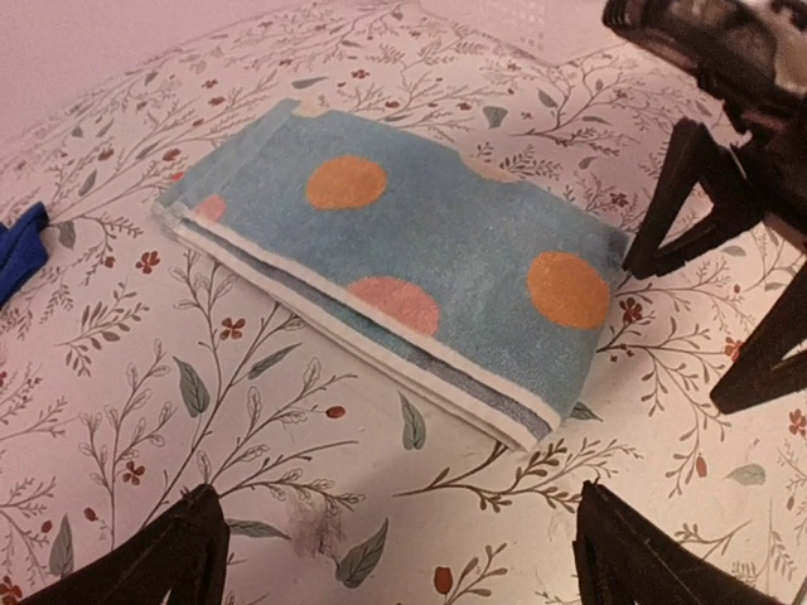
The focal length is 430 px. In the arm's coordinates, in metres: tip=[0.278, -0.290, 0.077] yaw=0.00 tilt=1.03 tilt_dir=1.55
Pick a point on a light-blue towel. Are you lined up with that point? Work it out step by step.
Light-blue towel: pixel (416, 260)
Going straight down, the gripper lands at: (396, 527)
Offset right in the picture ≈ 0.009 m
Offset up in the picture ≈ 0.120 m
Picture right, in the arm's axes = (cos(yaw), sin(yaw)) = (cos(0.00), sin(0.00)) = (1.000, 0.000)
Picture up, in the arm's axes = (-sin(yaw), cos(yaw)) = (0.000, 1.000)
Move = offset right × picture right + offset up × picture up = 0.009 × (1.000, 0.000) + 0.120 × (0.000, 1.000) = (0.009, 0.120) m
Target = tip + move = (0.278, -0.290) + (0.009, 0.120) = (0.287, -0.170) m
Length of the move = √(0.009² + 0.120²) = 0.120 m
Lined up (within 0.02 m)? 0.120 ≥ 0.02, so no
